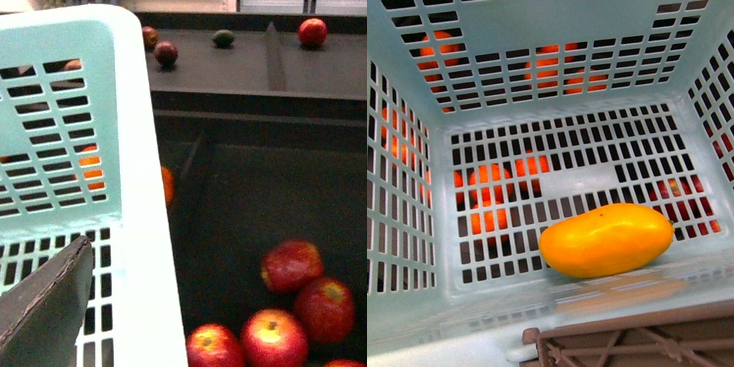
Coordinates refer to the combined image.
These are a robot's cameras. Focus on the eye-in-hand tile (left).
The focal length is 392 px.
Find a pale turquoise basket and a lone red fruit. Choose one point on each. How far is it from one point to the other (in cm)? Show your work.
Pale turquoise basket: pixel (34, 122), depth ≈ 31.4 cm
Lone red fruit: pixel (314, 30), depth ≈ 121.9 cm
Offset across the image ≈ 59.0 cm
Depth offset = 121.9 − 31.4 = 90.5 cm
Total distance = √(offset across the image² + depth offset²) = √(59.0² + 90.5²) = 108.0 cm
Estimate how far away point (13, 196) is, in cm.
33.6
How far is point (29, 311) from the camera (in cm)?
7.2
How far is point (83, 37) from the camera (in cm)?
26.8
